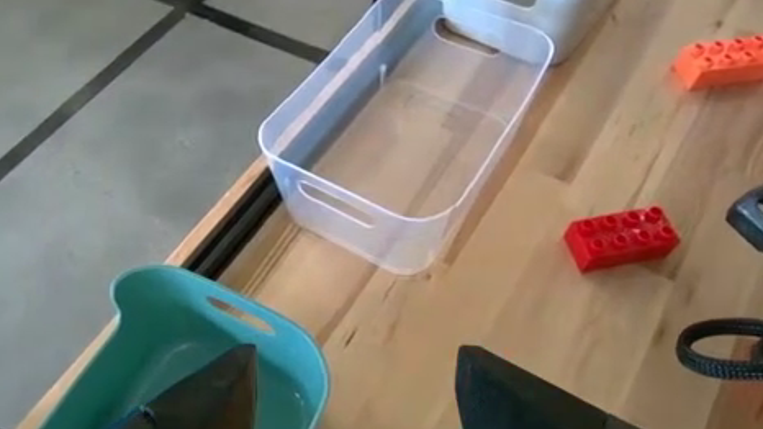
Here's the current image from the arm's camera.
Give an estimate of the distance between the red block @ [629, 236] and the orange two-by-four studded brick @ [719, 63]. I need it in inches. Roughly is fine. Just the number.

8

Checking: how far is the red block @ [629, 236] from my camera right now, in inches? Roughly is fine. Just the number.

14

